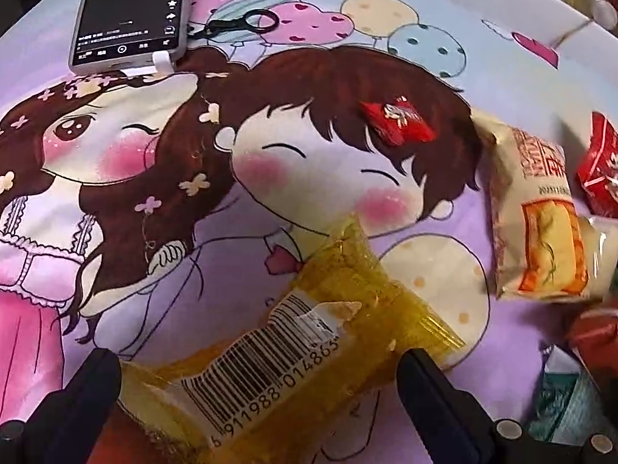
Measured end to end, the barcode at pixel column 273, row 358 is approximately 58 mm.
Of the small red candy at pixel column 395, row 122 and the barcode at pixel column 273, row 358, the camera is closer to the barcode.
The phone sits 194 mm from the camera.
